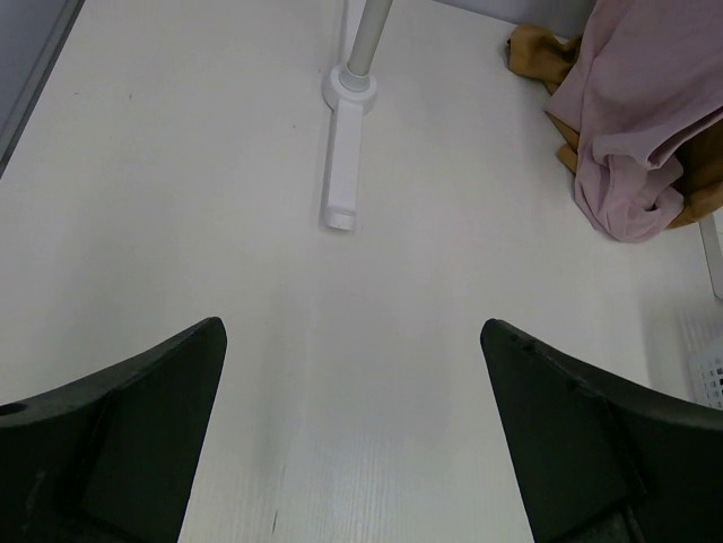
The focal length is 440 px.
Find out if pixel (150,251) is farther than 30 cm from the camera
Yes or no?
yes
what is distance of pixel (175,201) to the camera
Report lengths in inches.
Pixel (175,201) sits about 16.7 in away.
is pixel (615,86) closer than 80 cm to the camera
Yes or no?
yes
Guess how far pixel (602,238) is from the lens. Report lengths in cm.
Close to 53.0 cm.
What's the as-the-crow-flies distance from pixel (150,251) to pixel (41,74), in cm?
About 23.7 cm.
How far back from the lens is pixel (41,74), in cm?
It's about 44.9 cm away.
